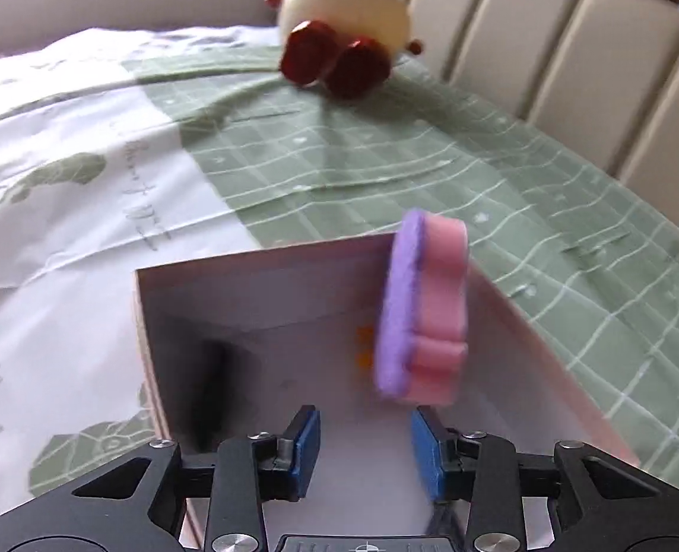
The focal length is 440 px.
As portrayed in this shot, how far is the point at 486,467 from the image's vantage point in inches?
3.19

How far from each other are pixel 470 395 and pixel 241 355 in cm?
14.5

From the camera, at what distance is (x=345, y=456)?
22.5 centimetres

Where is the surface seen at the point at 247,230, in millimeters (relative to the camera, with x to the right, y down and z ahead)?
(-75, -38, 357)

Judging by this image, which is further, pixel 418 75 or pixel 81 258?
pixel 418 75

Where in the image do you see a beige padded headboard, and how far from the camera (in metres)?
(660,72), 0.446 metres

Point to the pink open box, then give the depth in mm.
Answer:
(518, 332), 240 mm

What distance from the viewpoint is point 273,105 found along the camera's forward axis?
572 mm

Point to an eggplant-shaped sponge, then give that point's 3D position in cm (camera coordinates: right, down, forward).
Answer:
[419, 315], at (3.7, 1.8, 20.2)

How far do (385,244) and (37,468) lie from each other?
9.50 inches

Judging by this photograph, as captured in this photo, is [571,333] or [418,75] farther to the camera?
[418,75]

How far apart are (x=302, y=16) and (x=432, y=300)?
0.59 metres

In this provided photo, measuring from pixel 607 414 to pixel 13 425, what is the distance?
1.270 feet

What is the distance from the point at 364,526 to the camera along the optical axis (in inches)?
7.73

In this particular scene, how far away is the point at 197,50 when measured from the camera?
0.75 m

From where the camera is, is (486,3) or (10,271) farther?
(486,3)

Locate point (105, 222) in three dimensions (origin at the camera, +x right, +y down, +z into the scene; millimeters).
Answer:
(-195, -47, 333)

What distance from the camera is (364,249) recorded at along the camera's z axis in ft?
0.87

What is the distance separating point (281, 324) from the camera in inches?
10.84

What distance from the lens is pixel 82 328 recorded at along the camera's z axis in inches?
9.98
